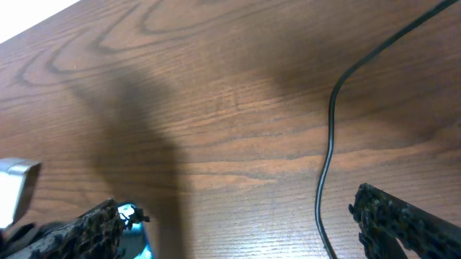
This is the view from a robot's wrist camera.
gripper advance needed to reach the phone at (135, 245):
2.8 inches
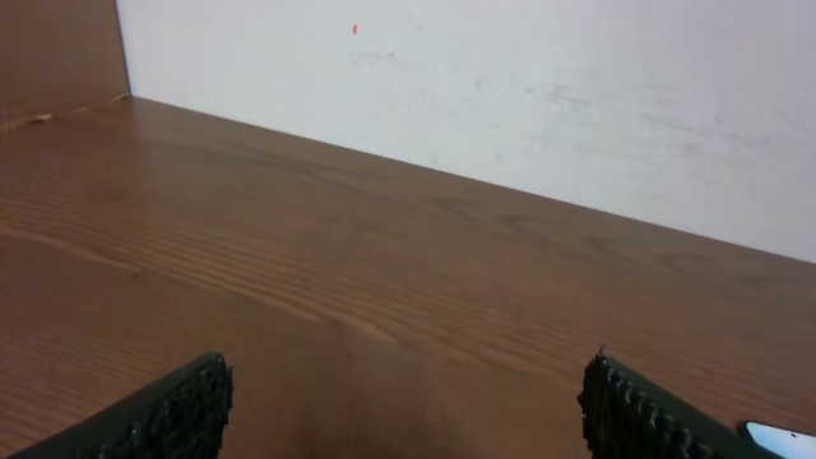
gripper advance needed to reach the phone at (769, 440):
5.2 inches
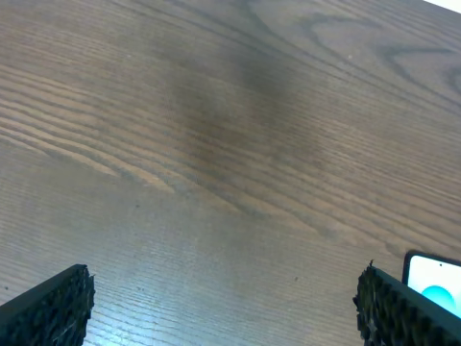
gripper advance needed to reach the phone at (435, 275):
7.3 inches
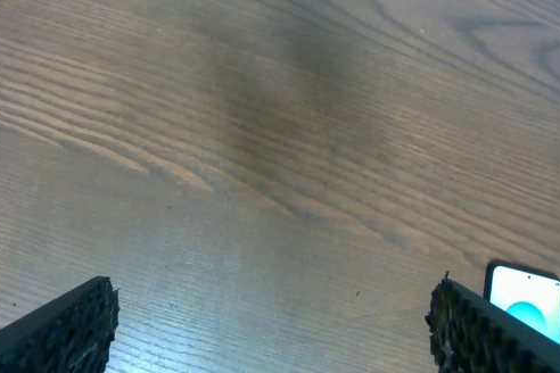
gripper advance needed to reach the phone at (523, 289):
7.3 inches
